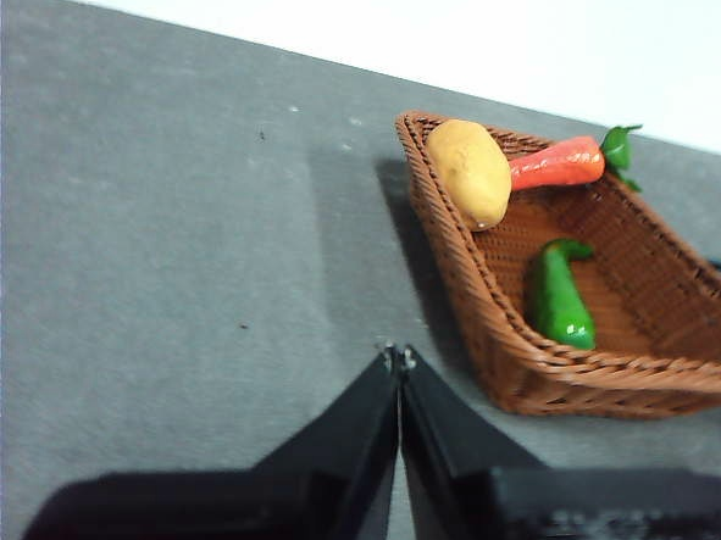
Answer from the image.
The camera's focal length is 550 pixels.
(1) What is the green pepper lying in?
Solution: a brown wicker basket
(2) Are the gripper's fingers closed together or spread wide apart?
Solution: closed together
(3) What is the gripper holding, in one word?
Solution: nothing
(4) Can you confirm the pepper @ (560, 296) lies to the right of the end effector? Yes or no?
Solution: Yes
